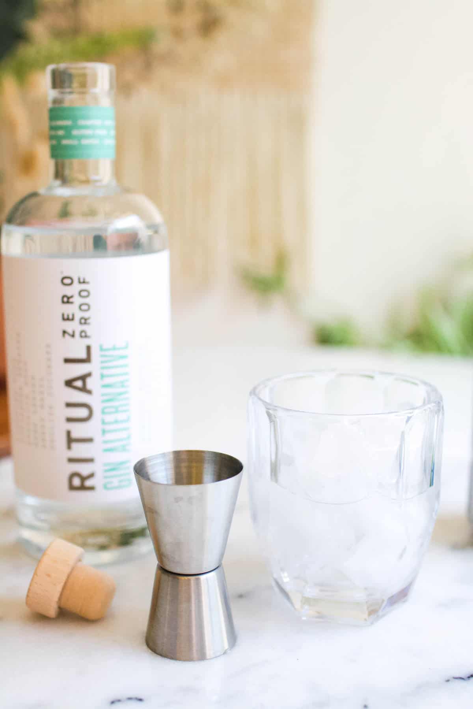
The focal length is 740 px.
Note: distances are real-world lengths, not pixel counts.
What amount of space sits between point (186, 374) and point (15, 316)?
21.2 inches

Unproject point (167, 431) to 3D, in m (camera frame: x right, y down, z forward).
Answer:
(-0.05, 0.05, 0.53)

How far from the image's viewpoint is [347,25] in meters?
2.23

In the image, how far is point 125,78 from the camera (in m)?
2.42

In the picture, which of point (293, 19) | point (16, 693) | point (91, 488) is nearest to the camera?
point (16, 693)

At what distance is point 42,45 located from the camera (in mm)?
2504

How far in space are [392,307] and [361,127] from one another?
0.56 metres

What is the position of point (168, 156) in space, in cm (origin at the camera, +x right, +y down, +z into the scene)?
(-22, -63, 238)

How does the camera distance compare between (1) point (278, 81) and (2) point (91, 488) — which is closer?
(2) point (91, 488)

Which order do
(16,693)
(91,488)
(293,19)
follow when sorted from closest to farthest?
(16,693), (91,488), (293,19)

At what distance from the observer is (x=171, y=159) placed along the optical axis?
238 centimetres

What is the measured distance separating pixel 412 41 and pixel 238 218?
731 millimetres

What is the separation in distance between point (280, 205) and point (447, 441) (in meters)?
1.69

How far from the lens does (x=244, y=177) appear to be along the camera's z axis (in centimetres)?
237

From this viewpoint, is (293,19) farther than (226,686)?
Yes

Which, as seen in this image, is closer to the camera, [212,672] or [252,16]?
[212,672]

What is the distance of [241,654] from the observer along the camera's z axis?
0.40 m

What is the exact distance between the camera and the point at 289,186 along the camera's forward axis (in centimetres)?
233

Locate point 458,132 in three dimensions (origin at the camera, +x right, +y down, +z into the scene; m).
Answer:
(0.66, -0.66, 2.21)

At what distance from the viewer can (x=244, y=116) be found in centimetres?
234

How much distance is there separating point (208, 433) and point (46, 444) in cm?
30

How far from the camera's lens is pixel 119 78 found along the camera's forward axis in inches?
95.0

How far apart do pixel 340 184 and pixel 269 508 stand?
6.66 ft
